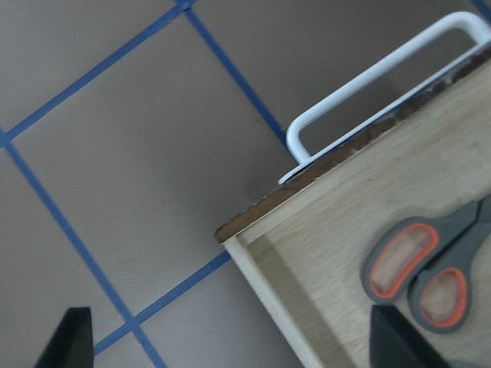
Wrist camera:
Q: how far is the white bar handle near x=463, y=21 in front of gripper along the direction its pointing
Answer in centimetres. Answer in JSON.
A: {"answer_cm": 18.2}
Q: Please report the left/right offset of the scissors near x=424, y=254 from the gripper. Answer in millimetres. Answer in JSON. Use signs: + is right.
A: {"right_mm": 158}
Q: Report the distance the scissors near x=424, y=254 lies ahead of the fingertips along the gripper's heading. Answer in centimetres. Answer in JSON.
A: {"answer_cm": 17.1}
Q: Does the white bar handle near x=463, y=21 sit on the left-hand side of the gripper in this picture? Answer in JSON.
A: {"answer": false}
